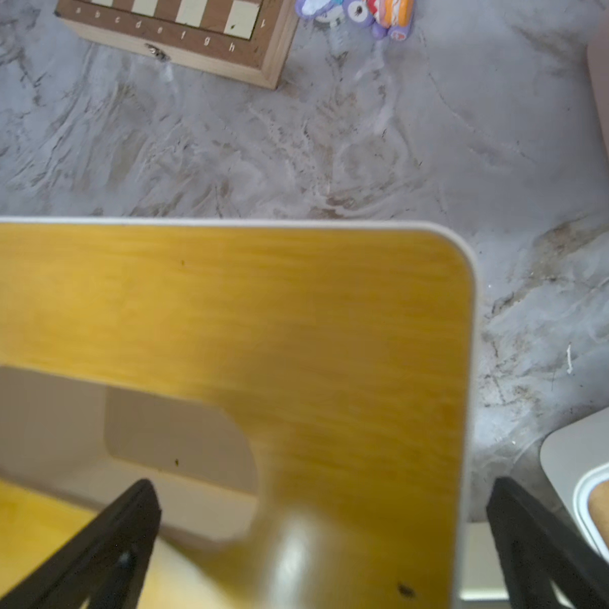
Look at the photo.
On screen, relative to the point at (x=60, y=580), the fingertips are higher.
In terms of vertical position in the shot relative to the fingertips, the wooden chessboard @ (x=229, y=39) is further up.
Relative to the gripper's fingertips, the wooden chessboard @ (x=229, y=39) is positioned 8.0 cm left, 14.2 cm up and 27.0 cm forward.
